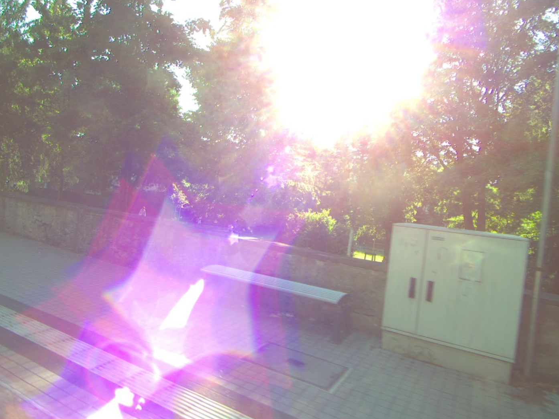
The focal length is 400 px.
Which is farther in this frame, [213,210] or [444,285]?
[213,210]

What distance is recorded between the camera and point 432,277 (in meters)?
4.04

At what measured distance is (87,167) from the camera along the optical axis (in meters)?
8.83

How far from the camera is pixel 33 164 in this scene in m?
11.7

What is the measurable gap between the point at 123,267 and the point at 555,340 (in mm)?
5714

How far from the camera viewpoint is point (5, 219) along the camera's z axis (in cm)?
820

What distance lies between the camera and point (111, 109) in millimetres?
9522

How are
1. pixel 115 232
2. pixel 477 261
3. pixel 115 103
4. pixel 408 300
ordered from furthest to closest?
pixel 115 103 → pixel 115 232 → pixel 408 300 → pixel 477 261

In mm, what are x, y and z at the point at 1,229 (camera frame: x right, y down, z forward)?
(-6210, 424, 8247)

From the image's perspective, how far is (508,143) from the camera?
28.6 ft

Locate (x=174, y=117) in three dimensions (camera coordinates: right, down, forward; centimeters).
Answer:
(-320, -269, 1184)

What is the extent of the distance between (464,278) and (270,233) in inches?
241

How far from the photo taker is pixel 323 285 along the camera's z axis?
16.2ft

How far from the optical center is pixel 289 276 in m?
5.12

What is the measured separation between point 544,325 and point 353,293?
1.78m

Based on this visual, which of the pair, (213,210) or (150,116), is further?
(213,210)

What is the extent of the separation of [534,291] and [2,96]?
1272 centimetres

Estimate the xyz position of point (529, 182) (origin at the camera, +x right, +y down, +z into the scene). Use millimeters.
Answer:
(3828, -392, 6551)

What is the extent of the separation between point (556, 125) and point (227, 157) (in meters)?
17.2

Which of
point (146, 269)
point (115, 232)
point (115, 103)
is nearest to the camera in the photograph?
point (146, 269)

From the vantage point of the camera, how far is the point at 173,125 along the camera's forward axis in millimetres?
11048

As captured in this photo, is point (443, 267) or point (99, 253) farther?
point (99, 253)

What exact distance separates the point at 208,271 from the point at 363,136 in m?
4.45
